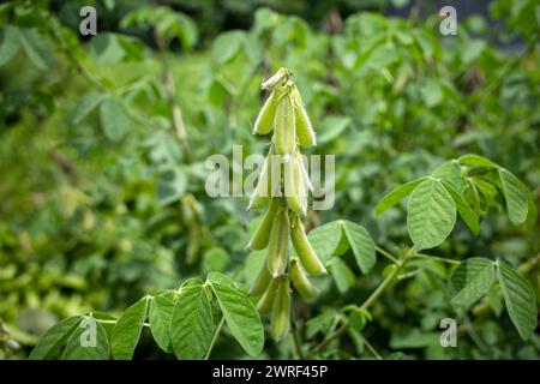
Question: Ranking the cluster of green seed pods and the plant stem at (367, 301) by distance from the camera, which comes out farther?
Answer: The more distant is the plant stem.

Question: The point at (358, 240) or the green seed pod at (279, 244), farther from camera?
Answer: I'd go with the point at (358, 240).

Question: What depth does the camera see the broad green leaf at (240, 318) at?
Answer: About 44.3 cm from the camera.

